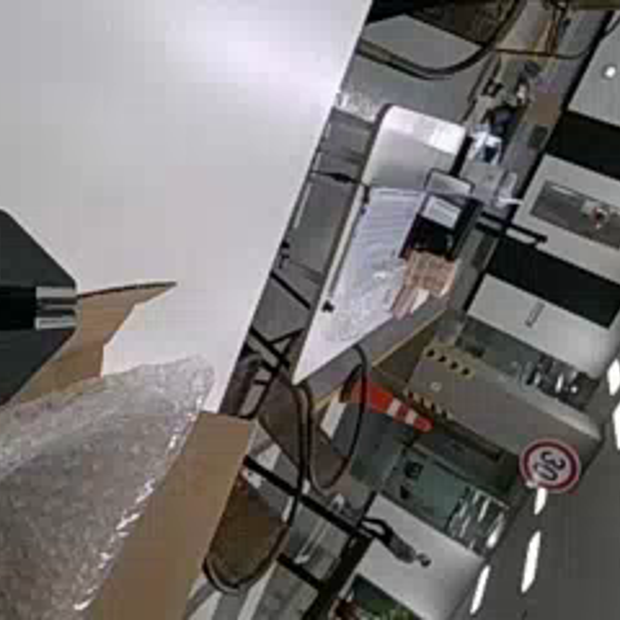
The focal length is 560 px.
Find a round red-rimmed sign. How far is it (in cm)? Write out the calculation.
Position in the image: (548, 458)
Edges: (520, 466), (579, 466)
Apparent span = 579 - 520 = 59 px
Real span ≈ 45.0 cm
Depth = focal length * real span / apparent span = 560 * 45.0 / 59 = 427.1 cm
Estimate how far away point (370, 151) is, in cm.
99.2
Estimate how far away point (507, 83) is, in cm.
469.2
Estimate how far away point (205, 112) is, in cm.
38.2
